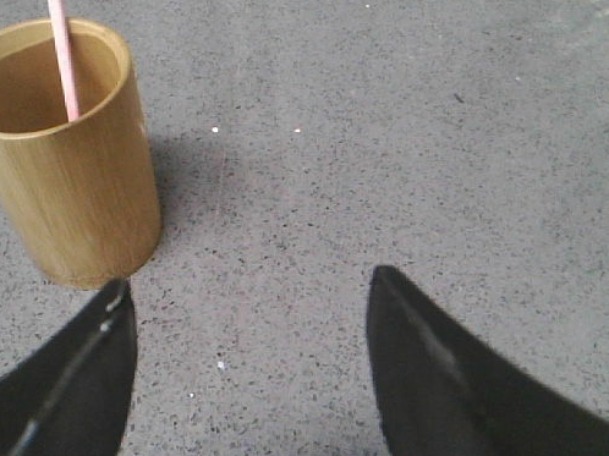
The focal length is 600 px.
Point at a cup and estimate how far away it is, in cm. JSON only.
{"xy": [72, 182], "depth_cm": 26.6}
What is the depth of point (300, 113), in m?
0.43
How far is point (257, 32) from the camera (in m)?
0.50
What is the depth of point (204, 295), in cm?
33.7
